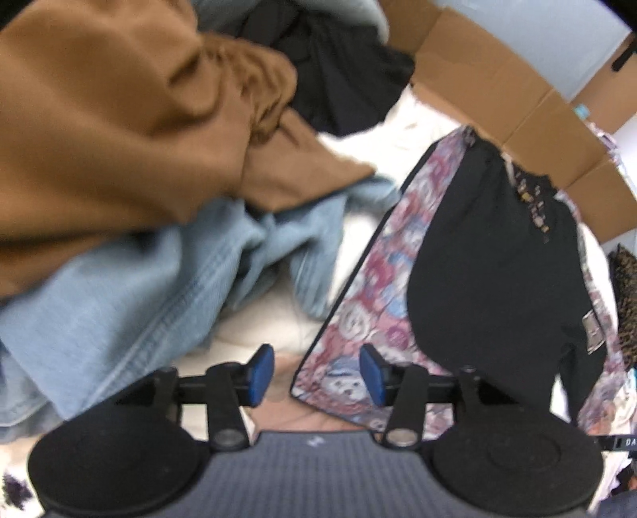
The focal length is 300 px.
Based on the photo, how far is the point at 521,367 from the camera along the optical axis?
0.284 m

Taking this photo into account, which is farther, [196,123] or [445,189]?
[445,189]

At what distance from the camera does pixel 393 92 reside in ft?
1.091

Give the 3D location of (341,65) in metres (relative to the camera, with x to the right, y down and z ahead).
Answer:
(0.031, -0.266, 0.297)

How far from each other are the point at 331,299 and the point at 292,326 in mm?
41

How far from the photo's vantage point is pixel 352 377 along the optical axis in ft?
0.752

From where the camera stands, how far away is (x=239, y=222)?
16.9cm

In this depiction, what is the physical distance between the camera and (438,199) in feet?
1.039

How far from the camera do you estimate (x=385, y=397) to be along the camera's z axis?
0.313 ft

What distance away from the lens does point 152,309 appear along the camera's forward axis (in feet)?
0.444

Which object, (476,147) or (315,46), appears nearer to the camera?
(315,46)

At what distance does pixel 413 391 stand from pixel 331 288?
0.181 m

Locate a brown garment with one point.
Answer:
(120, 120)

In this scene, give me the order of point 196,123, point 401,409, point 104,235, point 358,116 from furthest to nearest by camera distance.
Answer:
1. point 358,116
2. point 196,123
3. point 104,235
4. point 401,409

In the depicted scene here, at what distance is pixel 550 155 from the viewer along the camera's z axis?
0.543 m

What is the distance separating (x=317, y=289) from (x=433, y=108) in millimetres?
453

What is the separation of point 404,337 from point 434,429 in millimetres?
94

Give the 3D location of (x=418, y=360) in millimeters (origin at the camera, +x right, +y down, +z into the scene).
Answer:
(96, 77, 258)
